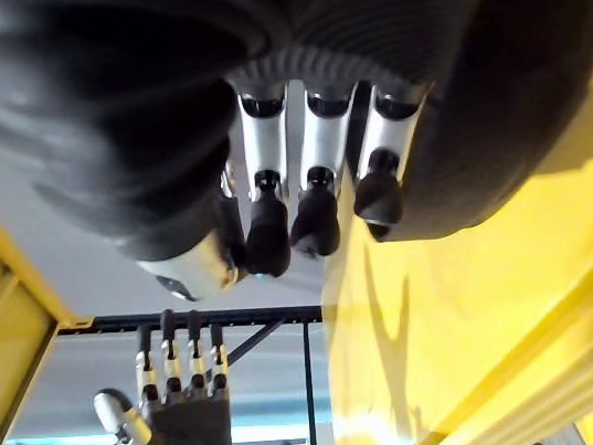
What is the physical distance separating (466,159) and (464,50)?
36 millimetres

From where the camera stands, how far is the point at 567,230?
0.356 feet

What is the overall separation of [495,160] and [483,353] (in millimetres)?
79

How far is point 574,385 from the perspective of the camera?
11.2 cm

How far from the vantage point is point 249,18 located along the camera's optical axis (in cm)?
6.3

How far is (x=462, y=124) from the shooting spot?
0.129 m

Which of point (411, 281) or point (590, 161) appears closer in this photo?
point (590, 161)

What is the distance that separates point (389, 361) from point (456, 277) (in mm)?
124

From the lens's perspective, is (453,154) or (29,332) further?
(29,332)

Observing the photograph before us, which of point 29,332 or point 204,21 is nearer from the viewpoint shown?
point 204,21

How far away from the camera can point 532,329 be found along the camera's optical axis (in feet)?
0.385

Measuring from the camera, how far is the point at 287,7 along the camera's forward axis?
0.066m

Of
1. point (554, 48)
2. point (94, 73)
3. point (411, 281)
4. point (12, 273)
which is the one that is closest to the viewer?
point (94, 73)

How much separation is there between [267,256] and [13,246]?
97.8 centimetres

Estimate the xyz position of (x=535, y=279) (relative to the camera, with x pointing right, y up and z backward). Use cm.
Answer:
(8.0, -1.9, -11.9)

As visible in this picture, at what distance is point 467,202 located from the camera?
0.143 metres

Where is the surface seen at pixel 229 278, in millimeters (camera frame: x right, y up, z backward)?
(-20, -16, -99)

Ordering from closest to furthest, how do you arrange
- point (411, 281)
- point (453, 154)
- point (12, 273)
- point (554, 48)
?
point (554, 48)
point (453, 154)
point (411, 281)
point (12, 273)

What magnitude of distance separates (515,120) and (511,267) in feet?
0.178

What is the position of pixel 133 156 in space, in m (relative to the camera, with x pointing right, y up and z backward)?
(-0.031, 0.012, -0.066)

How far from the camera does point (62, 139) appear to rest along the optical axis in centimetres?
6.2

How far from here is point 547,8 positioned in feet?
0.314

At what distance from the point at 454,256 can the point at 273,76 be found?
0.422 feet
